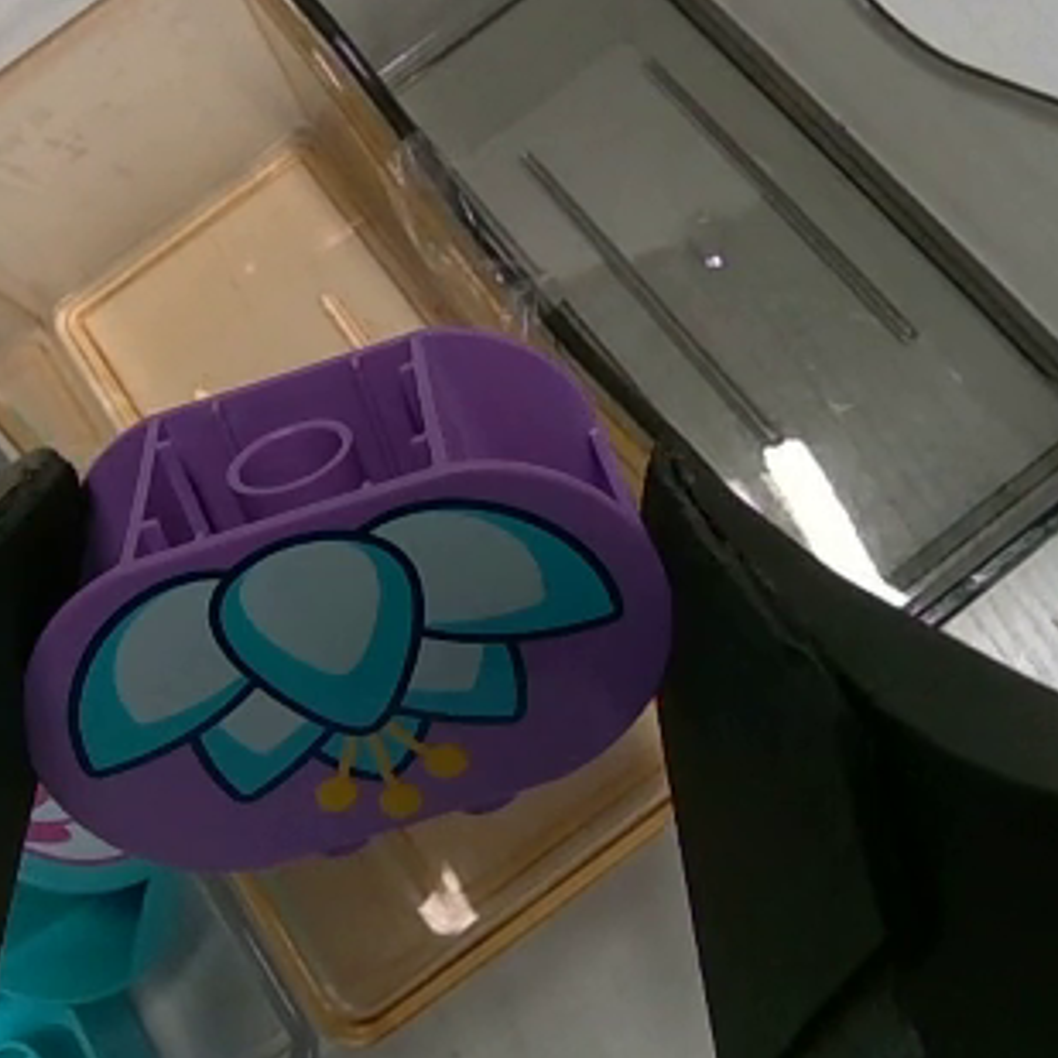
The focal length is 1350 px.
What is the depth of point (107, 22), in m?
0.232
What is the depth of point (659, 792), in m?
0.178
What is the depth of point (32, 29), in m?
0.314
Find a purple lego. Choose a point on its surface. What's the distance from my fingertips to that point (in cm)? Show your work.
Where the fingertips would meet: at (362, 488), depth: about 14.9 cm
Purple lego: at (368, 611), depth: about 11.5 cm
Forward = object depth - fingertip depth = 11.5 - 14.9 = -3.4 cm
Right of the fingertips: about 0.2 cm
Down from the fingertips: about 0.7 cm
Distance = sqrt(forward^2 + right^2 + down^2) = sqrt((-3.4)^2 + 0.2^2 + 0.7^2) = 3.5 cm
